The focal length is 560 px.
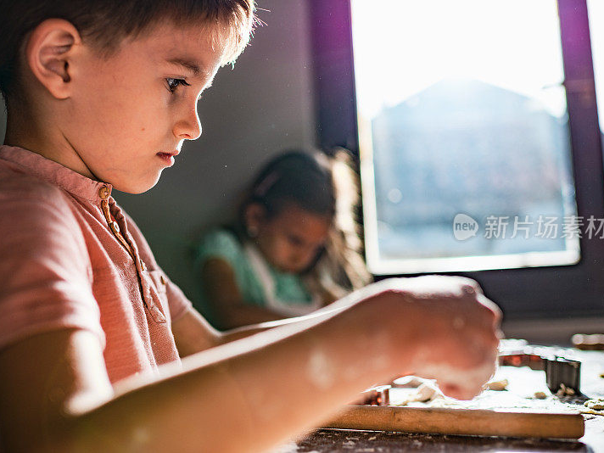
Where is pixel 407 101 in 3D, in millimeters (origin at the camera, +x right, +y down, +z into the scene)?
(307, -364, 1631)

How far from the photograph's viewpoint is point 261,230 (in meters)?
1.63

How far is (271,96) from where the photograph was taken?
146cm

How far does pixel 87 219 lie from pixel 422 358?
0.98ft

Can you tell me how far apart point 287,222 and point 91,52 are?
3.87 ft

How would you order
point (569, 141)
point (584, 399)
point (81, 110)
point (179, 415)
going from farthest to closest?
point (569, 141)
point (584, 399)
point (81, 110)
point (179, 415)

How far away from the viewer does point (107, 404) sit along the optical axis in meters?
0.30

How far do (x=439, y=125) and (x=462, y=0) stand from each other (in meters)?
0.34

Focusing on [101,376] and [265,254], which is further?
[265,254]

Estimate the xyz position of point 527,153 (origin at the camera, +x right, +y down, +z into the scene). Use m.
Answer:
(0.62, -0.20, 1.55)

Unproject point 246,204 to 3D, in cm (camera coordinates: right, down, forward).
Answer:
(-16, -6, 159)

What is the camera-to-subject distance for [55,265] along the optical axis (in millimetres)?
333

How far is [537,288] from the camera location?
1500 mm

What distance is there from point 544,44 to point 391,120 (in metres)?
0.45

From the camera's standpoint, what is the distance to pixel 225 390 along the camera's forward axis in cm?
31

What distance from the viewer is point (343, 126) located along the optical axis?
5.46 ft

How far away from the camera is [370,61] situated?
1.58 m

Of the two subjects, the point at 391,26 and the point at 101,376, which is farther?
the point at 391,26

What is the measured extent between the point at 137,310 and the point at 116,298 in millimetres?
55

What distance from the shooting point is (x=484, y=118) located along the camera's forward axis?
62.4 inches

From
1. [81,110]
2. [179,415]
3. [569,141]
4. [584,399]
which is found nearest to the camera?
[179,415]

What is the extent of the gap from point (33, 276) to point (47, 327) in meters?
0.03

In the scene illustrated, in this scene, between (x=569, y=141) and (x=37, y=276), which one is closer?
(x=37, y=276)
